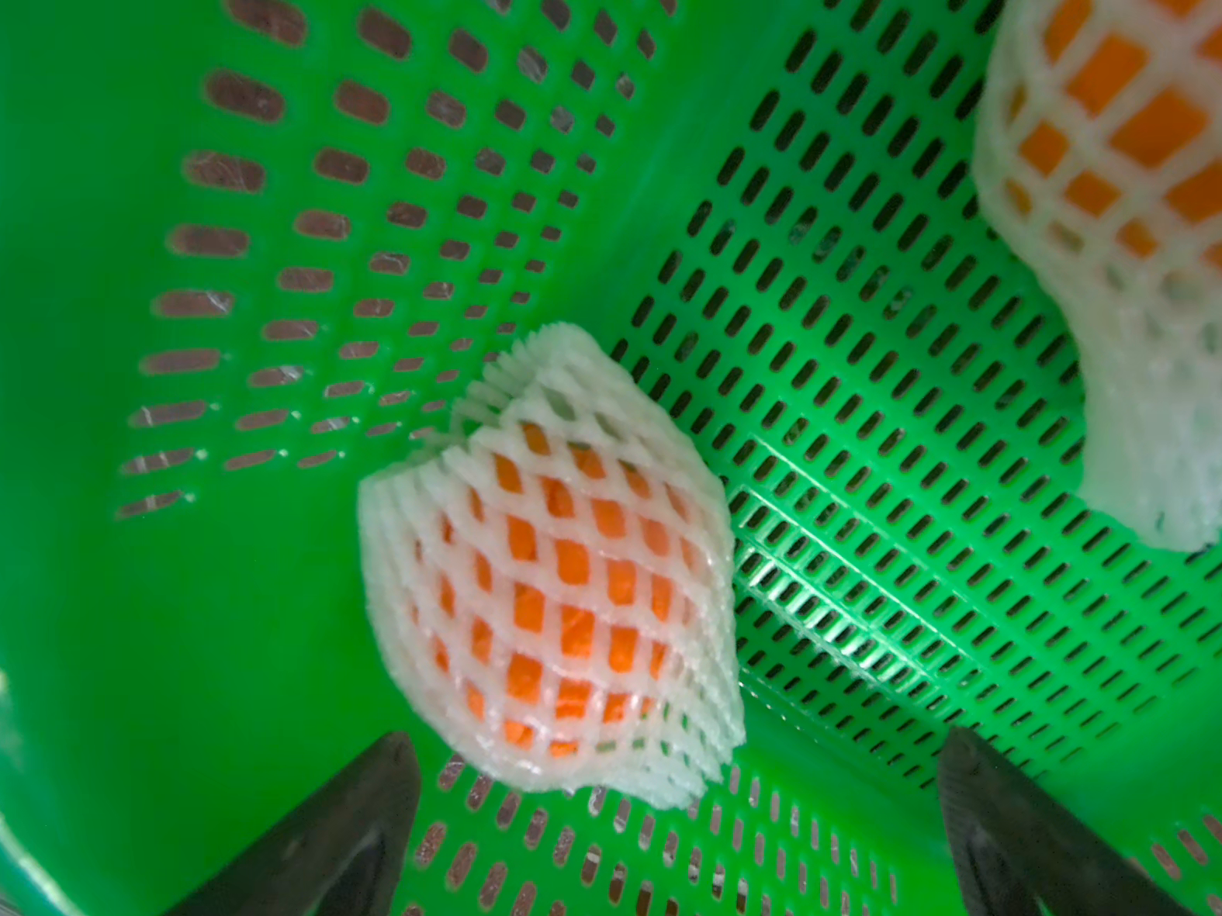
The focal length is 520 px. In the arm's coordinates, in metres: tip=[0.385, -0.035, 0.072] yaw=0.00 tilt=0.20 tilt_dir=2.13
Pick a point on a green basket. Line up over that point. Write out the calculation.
Green basket: at (269, 208)
Where the gripper would land: (675, 735)
Gap right in the image ~ -0.044 m
Gap up in the image ~ 0.085 m
Image right, in the arm's axes = (cos(yaw), sin(yaw)) = (cos(0.00), sin(0.00)) = (1.000, 0.000)
Image up, in the arm's axes = (-sin(yaw), cos(yaw)) = (0.000, 1.000)
Move = gap right * image right + gap up * image up = -0.044 * (1.000, 0.000) + 0.085 * (0.000, 1.000) = (-0.044, 0.085) m
Goal = tip + move = (0.385, -0.035) + (-0.044, 0.085) = (0.341, 0.050) m
Length of the move = sqrt((-0.044)**2 + 0.085**2) = 0.096 m
Lined up before the move (within 0.02 m)? 0.096 >= 0.02, so no
